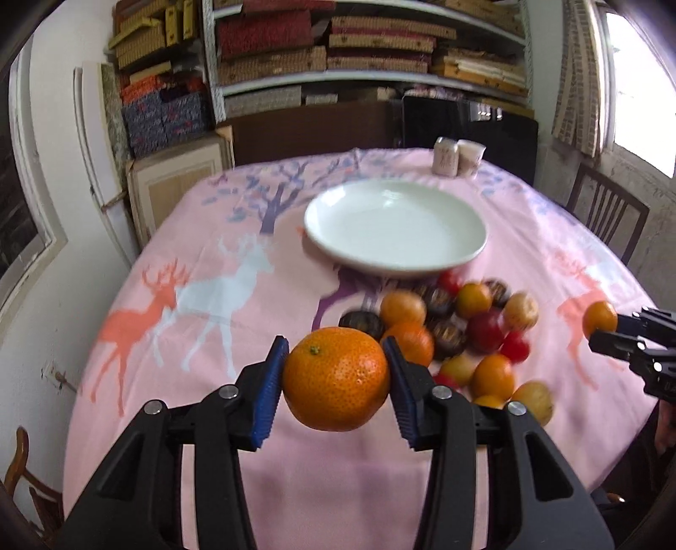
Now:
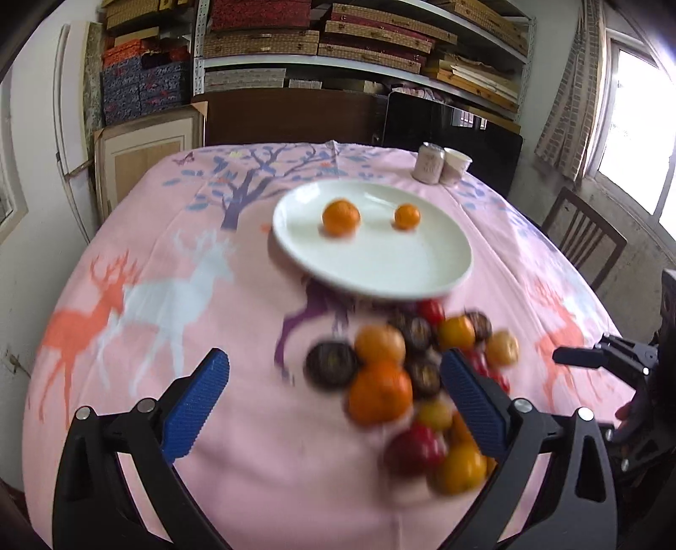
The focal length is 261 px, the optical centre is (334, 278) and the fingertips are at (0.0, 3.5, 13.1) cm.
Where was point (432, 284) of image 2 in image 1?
[450, 257]
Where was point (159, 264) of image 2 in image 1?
[206, 266]
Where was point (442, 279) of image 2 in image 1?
[460, 253]
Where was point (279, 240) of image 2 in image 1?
[312, 236]
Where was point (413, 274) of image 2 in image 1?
[433, 251]
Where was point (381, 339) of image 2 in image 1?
[403, 304]
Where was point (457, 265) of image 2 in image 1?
[473, 241]
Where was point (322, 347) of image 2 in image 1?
[351, 316]
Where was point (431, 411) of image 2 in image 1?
[453, 365]
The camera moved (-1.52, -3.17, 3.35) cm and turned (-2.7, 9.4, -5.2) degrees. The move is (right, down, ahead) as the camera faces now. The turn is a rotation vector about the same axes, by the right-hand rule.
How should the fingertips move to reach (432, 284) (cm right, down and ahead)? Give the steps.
Same point in image 1: (450, 257)
Lens distortion: too large to triangulate
Estimated depth ≈ 28.0 cm
Right of the camera ≈ 11.0 cm
Down from the camera ≈ 0.6 cm
From the fingertips = (right, down, depth) − fingertips = (11.0, 0.6, 28.0) − (0.0, 3.5, 13.1) = (11.0, -2.9, 14.9) cm
Between the fingers? no
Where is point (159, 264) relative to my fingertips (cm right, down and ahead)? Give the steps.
Same point in image 1: (206, 266)
Lens distortion: significant, but it mostly cancels in the depth
Without the rotation = (206, 266) rotated by (2.7, -9.4, 5.2) degrees = (149, 237)
Shift in y = 237 − 264 = -27 px
Pixels from centre = 237 − 278 = -41 px
Depth = (focal length × move down − pixels from centre × move ahead) ÷ shift = (261 × (-3.17) − (-41) × 3.35) ÷ (-27) = (-827.37 − (-137.35)) ÷ (-27) = -690.02 ÷ (-27) = 25.6 cm
Right of the camera ≈ -20.5 cm
Down from the camera ≈ -1.7 cm
From the fingertips = (right, down, depth) − fingertips = (-20.5, -1.7, 25.6) − (0.0, 3.5, 13.1) = (-20.5, -5.2, 12.5) cm
Between the fingers? no
